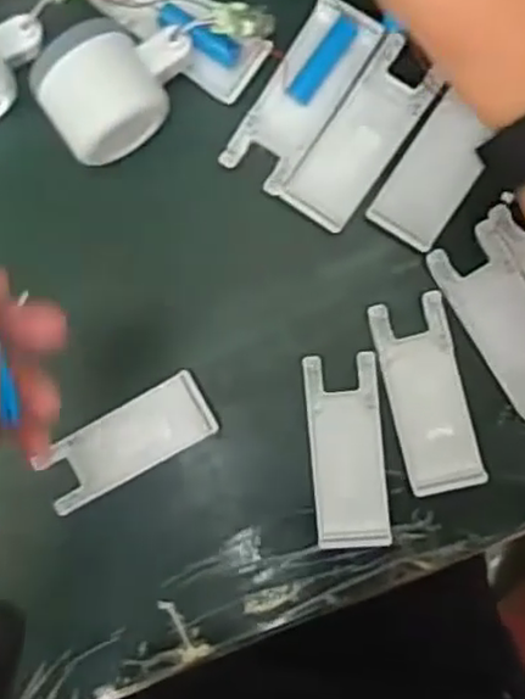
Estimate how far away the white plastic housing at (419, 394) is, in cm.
42.3
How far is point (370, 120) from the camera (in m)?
0.428
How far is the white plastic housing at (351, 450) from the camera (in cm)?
43.1
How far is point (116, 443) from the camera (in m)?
0.447
